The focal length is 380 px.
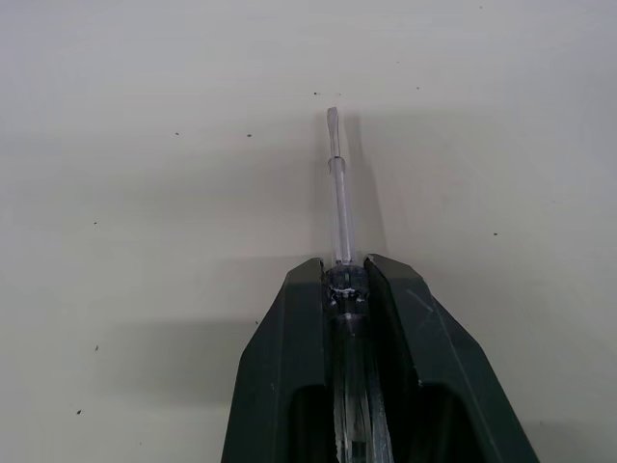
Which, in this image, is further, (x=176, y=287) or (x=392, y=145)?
(x=392, y=145)

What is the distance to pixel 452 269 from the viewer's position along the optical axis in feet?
0.342

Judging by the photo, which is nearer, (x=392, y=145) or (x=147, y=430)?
(x=147, y=430)

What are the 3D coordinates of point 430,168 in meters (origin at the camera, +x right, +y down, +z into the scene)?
(0.039, -0.021, 0.123)

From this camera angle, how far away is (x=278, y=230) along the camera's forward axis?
0.114 m

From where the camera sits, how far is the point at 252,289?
0.105 metres

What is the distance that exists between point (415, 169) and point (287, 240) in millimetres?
48

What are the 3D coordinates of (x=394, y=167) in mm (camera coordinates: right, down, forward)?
(28, -21, 124)

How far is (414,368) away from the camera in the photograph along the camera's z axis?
60mm

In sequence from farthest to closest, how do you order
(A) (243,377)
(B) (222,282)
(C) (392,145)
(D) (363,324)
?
(C) (392,145) > (B) (222,282) > (D) (363,324) > (A) (243,377)

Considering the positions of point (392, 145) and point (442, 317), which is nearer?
point (442, 317)

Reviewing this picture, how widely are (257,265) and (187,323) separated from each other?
0.080 ft

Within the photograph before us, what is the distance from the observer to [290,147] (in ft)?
0.431

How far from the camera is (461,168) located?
123 mm

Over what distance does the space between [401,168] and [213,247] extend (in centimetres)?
6.5

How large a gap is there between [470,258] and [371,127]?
0.189 ft

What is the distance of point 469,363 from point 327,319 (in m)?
0.026

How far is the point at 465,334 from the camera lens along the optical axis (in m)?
0.065

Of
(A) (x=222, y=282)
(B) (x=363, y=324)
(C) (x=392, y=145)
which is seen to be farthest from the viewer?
(C) (x=392, y=145)

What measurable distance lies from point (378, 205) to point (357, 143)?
0.027m

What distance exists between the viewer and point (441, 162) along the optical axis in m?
0.124

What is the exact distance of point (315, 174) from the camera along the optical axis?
4.90 inches

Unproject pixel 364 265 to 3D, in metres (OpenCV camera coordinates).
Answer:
(0.014, 0.009, 0.097)
